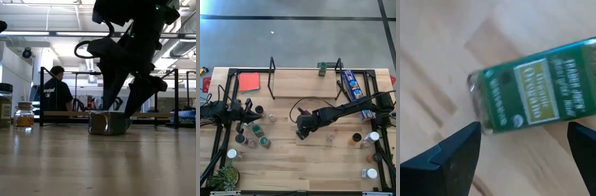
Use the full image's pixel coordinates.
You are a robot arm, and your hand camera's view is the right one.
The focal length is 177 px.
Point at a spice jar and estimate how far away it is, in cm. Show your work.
Position in the image: (560, 89)
Opposite edges: (561, 46), (579, 117)
Apparent span = sqrt((579 - 561)^2 + (117 - 46)^2) = 73 px
Actual span ≈ 4.1 cm
Depth = focal length * actual span / apparent span = 177 * 4.1 / 73 = 9.9 cm
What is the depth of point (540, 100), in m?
0.10
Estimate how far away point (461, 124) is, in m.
0.16
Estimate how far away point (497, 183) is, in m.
0.16
